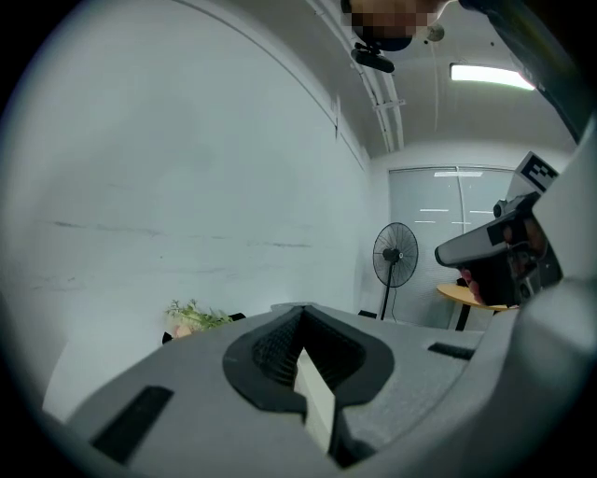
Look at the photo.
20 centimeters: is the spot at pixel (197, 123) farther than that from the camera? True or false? true
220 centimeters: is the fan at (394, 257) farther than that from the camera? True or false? false
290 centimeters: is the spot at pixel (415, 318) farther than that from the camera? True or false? false
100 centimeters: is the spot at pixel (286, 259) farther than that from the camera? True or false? false
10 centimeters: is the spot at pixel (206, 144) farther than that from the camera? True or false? true
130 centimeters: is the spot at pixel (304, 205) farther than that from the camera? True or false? false
